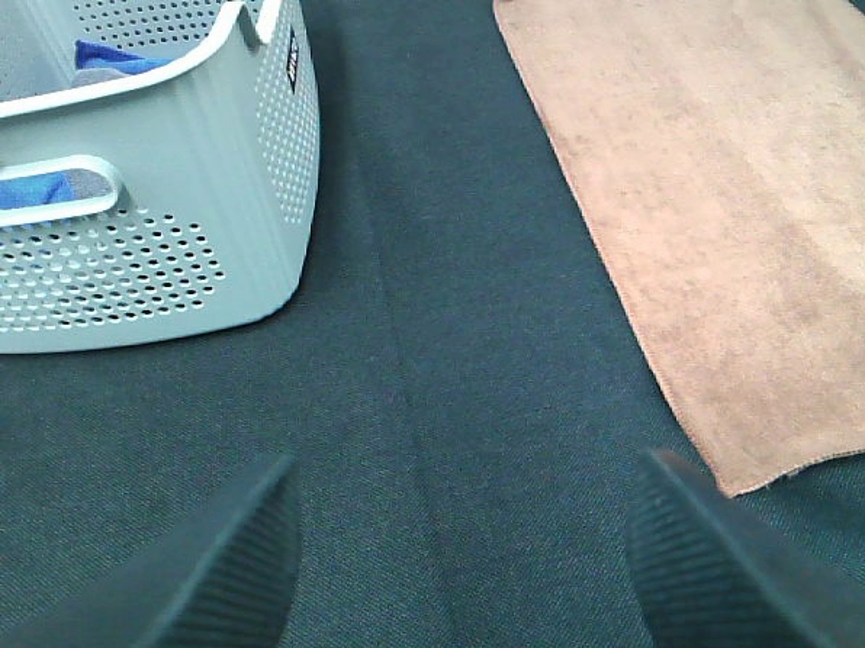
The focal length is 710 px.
For a straight-on approach to the basket at pixel <201, 145>, what lateral and vertical repositioning does the gripper need first? In m, please. -> Roughly 0.130 m left and 0.023 m up.
How far ahead of your fingertips is the basket at pixel <201, 145>, counting only the way the gripper faces? In m, please. -> Looks like 0.277 m.
